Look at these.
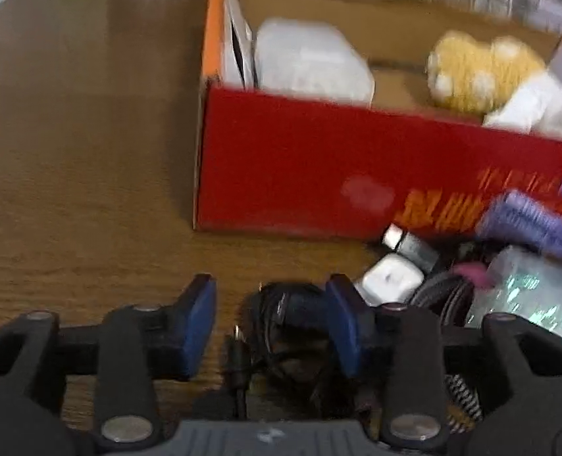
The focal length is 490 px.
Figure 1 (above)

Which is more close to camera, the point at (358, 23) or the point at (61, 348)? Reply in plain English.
In the comparison between the point at (358, 23) and the point at (61, 348), the closer to the camera is the point at (61, 348).
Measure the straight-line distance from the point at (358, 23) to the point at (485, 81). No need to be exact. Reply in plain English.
The segment joining the point at (358, 23) and the point at (485, 81) has a length of 0.12 m.
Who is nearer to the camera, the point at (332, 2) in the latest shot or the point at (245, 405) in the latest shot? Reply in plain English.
Weighing the point at (332, 2) in the latest shot against the point at (245, 405) in the latest shot for camera distance, the nearer is the point at (245, 405) in the latest shot.
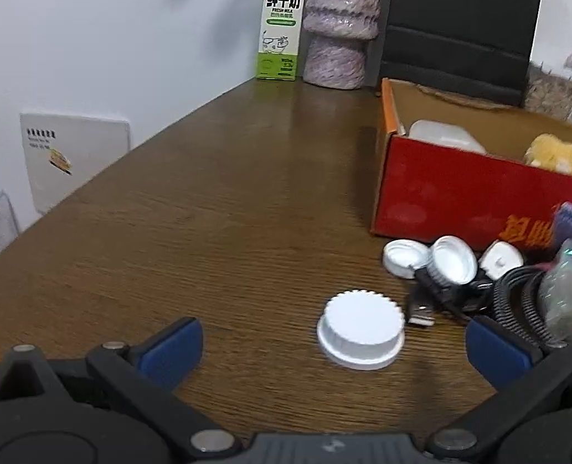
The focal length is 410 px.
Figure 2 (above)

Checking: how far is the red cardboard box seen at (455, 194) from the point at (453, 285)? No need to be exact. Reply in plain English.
The straight-line distance between the red cardboard box seen at (455, 194) and the point at (453, 285) is 0.07 m.
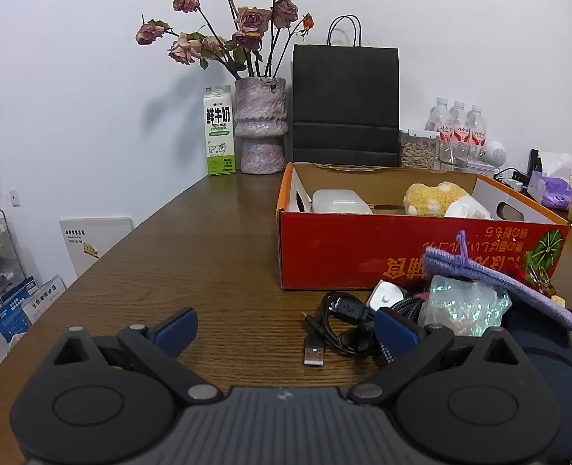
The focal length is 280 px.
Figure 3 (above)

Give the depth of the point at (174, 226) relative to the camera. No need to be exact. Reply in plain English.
In camera coordinates, the point at (174, 226) has a depth of 0.40 m.
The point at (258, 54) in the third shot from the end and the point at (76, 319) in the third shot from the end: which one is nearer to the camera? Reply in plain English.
Of the point at (258, 54) in the third shot from the end and the point at (76, 319) in the third shot from the end, nearest the camera position is the point at (76, 319) in the third shot from the end.
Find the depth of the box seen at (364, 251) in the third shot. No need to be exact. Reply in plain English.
Judging by eye, the box seen at (364, 251) in the third shot is 0.22 m from the camera.
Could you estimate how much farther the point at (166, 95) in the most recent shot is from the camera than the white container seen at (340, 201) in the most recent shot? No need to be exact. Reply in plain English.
How much farther the point at (166, 95) in the most recent shot is than the white container seen at (340, 201) in the most recent shot from the camera: 0.40 m.
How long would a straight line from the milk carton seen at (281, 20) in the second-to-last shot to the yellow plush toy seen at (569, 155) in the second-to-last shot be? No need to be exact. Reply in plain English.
The milk carton seen at (281, 20) in the second-to-last shot and the yellow plush toy seen at (569, 155) in the second-to-last shot sit about 0.53 m from each other.
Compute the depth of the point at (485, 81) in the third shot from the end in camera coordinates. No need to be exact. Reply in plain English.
The distance from the camera to the point at (485, 81) in the third shot from the end is 0.33 m.
